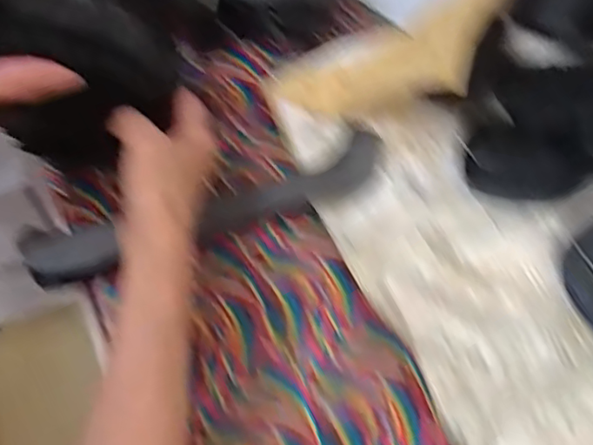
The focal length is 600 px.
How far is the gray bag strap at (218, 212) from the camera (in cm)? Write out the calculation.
Endpoints: (25, 264), (378, 158)
Actual size ≈ 28.8 cm
Apparent size = sqrt((378 - 25)^2 + (264 - 158)^2) = 369 px
Depth = focal length * actual size / apparent size = 600 * 28.8 / 369 = 46.8 cm
